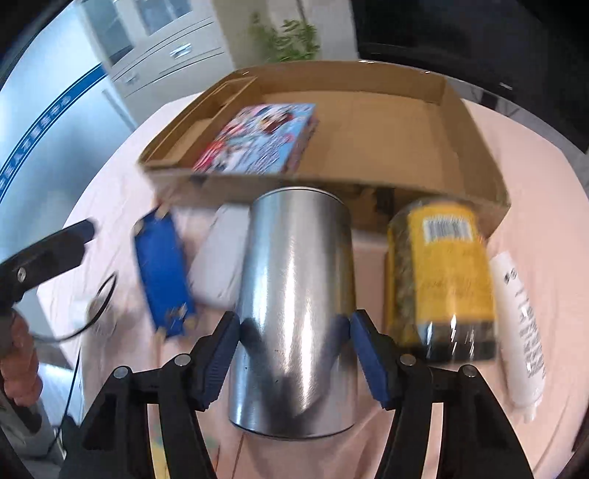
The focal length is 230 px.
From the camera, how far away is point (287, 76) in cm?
36.4

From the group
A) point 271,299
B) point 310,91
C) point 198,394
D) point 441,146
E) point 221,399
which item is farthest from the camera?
point 310,91

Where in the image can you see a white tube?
[519,332]

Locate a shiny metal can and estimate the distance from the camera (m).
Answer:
[295, 295], 0.109 m

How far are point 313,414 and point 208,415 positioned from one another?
0.162 m

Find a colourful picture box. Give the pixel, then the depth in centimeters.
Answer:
[261, 136], 28.7 centimeters

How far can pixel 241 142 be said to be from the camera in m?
0.291

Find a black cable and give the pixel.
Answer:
(96, 317)

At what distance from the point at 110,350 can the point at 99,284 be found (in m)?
0.124

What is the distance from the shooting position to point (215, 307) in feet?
0.713

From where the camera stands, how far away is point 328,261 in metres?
0.121

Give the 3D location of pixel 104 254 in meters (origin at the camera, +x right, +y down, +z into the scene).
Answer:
(-0.340, 0.004, 0.307)

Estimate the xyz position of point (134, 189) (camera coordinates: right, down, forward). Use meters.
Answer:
(-0.323, -0.128, 0.369)

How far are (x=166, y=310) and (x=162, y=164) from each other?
19.4cm

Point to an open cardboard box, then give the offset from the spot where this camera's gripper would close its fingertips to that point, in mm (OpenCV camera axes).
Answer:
(387, 147), offset (142, -193, 162)

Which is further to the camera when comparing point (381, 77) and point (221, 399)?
point (381, 77)

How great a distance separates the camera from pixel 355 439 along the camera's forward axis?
0.148m

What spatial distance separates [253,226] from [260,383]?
9.2 cm

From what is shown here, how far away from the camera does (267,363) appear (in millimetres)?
97

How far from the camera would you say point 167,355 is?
0.211 meters

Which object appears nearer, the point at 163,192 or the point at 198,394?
the point at 198,394

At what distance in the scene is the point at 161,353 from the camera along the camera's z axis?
0.212 m

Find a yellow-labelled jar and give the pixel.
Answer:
(442, 280)
